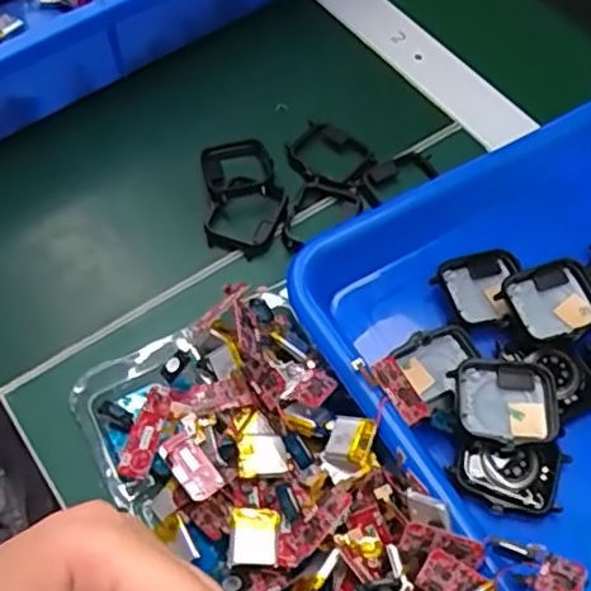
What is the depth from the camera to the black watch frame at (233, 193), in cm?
39.1
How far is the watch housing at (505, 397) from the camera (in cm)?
30.6
